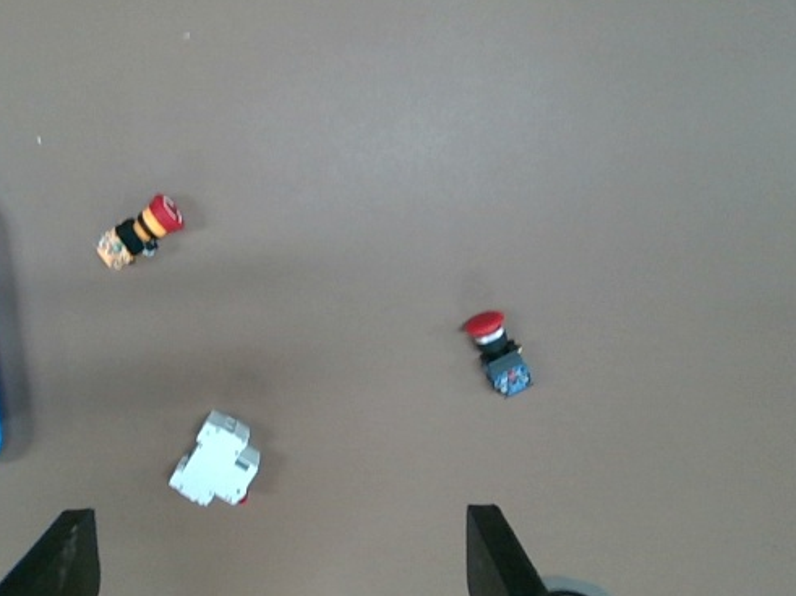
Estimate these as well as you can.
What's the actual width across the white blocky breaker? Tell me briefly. Looks like 6.2 cm.
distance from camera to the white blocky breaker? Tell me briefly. I'd estimate 59.6 cm.
